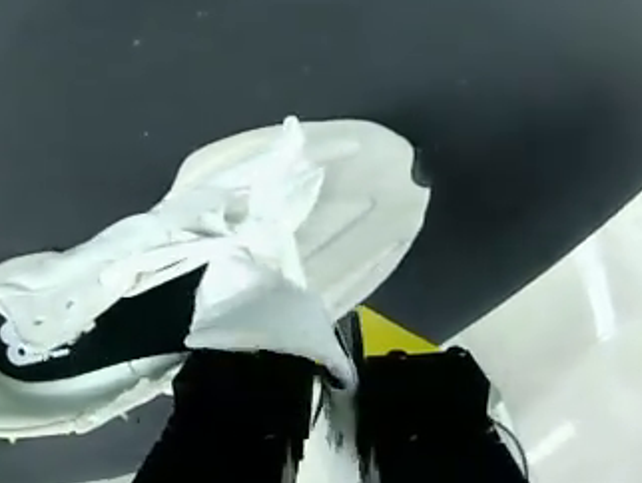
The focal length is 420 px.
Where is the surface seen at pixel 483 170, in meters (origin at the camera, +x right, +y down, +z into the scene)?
(0.102, -0.042, 0.250)

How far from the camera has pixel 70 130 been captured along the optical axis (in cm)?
21.1

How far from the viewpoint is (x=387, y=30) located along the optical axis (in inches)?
8.80

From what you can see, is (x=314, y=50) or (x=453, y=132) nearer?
(x=314, y=50)

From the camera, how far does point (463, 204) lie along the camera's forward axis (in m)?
0.252

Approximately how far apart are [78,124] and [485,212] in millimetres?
255

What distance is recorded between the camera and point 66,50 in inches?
7.87

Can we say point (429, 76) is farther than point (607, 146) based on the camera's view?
No

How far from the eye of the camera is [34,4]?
0.189 meters

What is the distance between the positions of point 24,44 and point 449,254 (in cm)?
30.0

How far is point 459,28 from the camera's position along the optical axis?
9.02 inches

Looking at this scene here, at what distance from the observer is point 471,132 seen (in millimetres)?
244

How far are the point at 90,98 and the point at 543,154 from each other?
11.44 inches

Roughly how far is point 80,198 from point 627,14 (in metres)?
0.428

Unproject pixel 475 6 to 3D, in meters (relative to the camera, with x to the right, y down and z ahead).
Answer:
(0.100, -0.147, 0.227)

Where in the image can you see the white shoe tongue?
(254, 288)

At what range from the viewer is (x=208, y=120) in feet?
0.726
